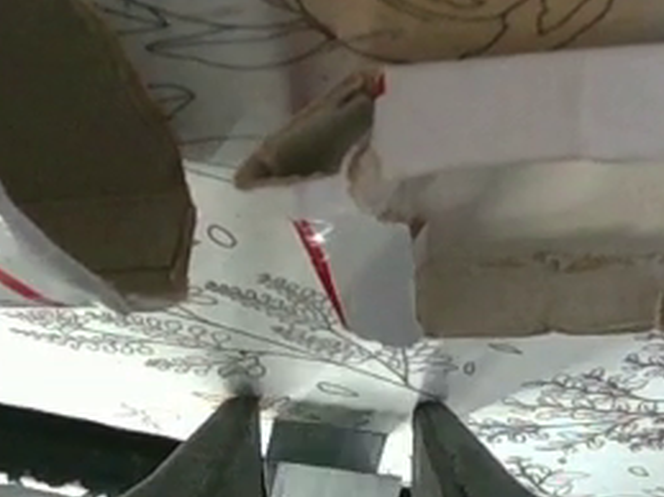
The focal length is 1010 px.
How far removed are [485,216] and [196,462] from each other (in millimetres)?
43

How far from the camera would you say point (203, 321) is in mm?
124

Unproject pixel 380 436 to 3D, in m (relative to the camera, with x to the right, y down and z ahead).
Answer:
(0.008, 0.030, 0.159)

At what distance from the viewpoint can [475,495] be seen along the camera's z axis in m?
0.10

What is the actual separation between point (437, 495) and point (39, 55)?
0.06 m

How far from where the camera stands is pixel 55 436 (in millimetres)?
196

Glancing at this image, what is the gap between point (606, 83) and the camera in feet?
0.22

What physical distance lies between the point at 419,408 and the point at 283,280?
0.03 meters

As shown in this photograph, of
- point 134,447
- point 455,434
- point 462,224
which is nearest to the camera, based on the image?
point 462,224

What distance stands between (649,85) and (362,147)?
0.02m

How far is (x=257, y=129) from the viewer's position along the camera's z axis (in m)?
0.09

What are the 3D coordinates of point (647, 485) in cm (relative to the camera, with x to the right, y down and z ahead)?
(5.6, 4.2, 17.7)

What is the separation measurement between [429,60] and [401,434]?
9.2cm

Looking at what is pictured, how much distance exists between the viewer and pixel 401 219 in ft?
0.28

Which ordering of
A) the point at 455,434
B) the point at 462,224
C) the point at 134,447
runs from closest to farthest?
1. the point at 462,224
2. the point at 455,434
3. the point at 134,447

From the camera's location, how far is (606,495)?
18.4 cm

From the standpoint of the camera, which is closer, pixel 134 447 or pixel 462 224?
pixel 462 224

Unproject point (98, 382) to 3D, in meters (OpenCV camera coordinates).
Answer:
(-0.034, 0.019, 0.145)

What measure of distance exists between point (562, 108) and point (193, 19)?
2.8 cm

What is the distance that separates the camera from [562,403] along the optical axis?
142 mm

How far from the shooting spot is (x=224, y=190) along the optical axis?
0.317ft
